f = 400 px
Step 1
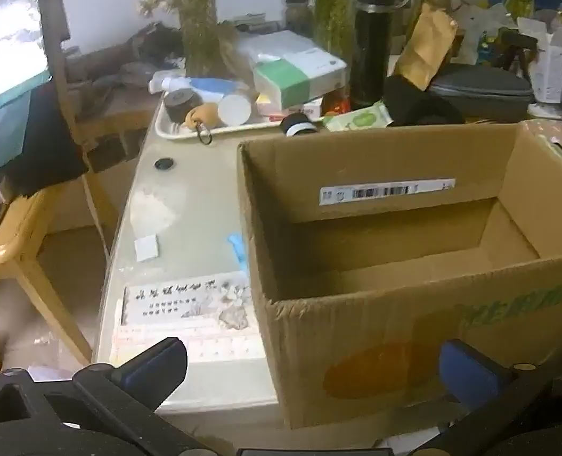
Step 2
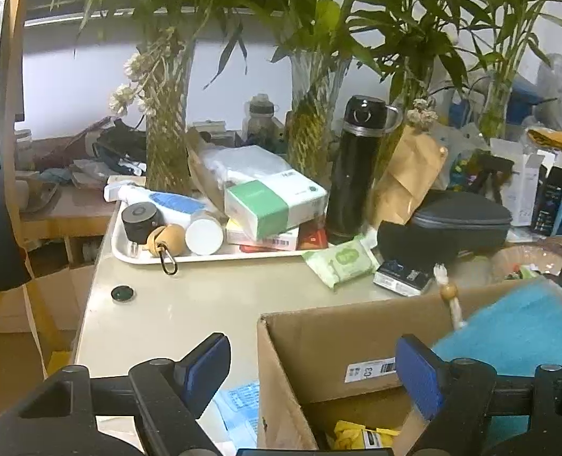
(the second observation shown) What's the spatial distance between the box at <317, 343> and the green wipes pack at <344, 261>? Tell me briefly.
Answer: 320 mm
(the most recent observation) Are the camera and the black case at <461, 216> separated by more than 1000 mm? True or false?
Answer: False.
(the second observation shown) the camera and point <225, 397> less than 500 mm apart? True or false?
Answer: True.
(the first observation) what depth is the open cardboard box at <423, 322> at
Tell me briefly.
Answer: 203 mm or so.
